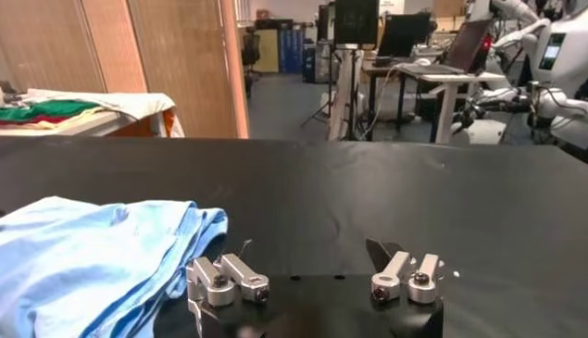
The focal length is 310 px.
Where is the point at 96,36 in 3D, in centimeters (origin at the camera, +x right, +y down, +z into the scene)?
(-127.2, -85.3, 197.0)

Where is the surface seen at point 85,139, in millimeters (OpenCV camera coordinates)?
(-500, -71, 730)

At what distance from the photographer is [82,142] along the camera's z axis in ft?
2.349

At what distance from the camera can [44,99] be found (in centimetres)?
97.7

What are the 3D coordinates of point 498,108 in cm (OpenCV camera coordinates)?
(86.5, -25.4, 127.6)

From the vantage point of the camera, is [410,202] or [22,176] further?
[22,176]

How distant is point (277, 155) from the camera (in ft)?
1.957

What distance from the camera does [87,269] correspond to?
269 mm

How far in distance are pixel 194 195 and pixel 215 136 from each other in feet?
5.651

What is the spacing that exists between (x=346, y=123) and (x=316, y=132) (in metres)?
0.731

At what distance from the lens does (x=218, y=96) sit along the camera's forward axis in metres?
2.028

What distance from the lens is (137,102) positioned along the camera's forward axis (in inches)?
45.13

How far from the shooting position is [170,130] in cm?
136.0

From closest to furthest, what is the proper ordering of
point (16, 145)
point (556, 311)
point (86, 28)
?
point (556, 311), point (16, 145), point (86, 28)

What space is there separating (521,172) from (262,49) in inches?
244.67

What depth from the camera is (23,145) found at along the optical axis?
0.705 m

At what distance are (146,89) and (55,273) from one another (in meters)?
1.852

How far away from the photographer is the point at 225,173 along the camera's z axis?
53.1 cm

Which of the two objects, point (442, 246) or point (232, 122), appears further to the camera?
point (232, 122)

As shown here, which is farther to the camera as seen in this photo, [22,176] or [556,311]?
[22,176]

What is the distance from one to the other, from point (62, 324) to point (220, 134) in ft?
6.470

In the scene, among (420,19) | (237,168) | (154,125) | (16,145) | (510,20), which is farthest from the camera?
(420,19)

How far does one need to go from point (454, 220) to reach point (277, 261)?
230 millimetres
